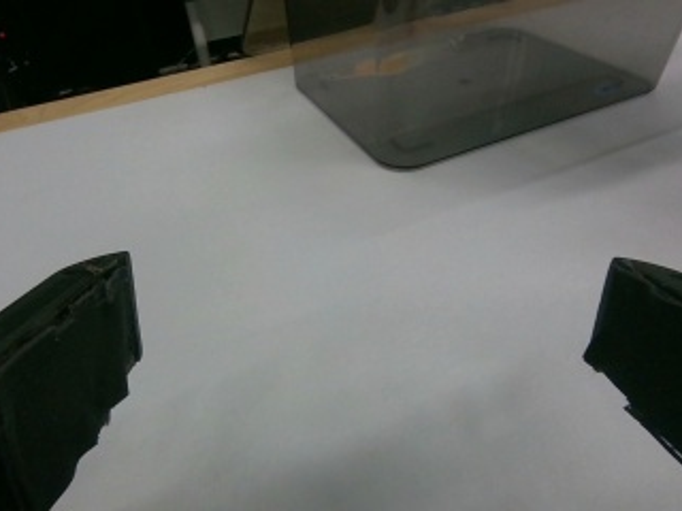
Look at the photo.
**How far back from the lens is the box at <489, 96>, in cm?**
approximately 26.9 centimeters

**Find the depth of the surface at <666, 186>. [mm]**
approximately 257 millimeters

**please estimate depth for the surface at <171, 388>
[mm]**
approximately 177 millimeters

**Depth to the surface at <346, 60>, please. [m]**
approximately 0.272 meters

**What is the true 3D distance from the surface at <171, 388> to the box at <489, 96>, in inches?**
approximately 8.9 inches

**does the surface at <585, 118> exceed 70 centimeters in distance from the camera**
nope

